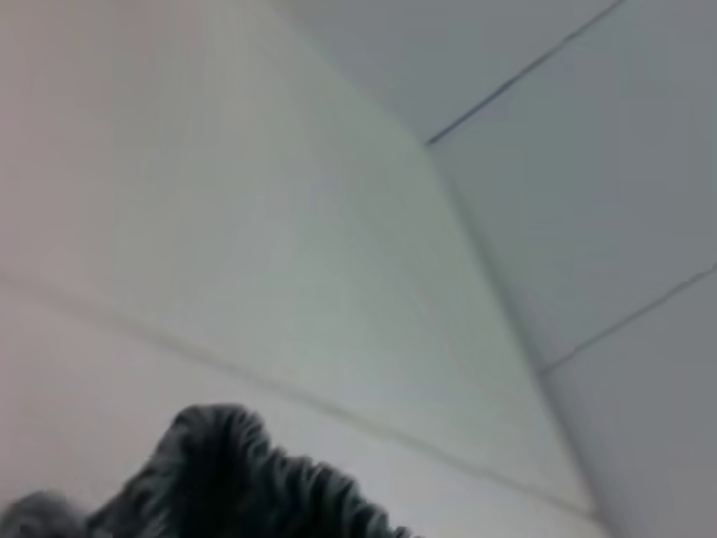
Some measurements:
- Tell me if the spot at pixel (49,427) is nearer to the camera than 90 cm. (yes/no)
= yes
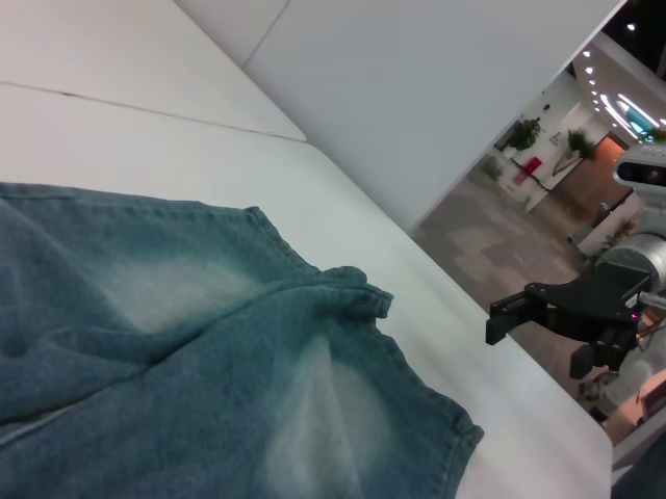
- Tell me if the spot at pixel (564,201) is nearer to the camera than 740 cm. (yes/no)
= yes
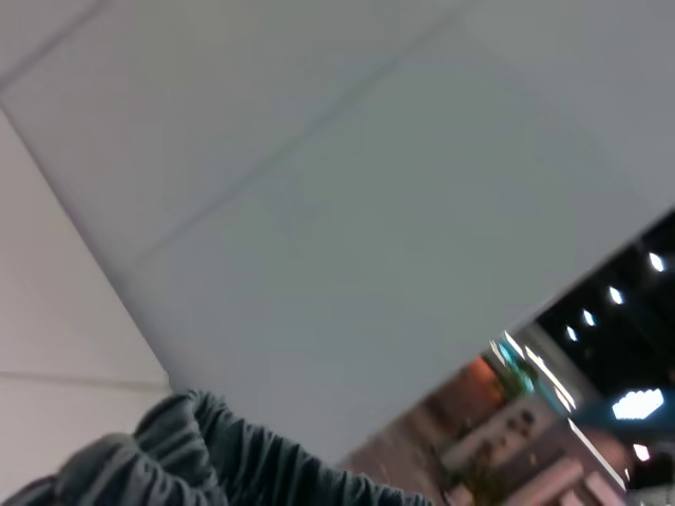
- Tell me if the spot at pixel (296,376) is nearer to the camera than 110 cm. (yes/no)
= yes
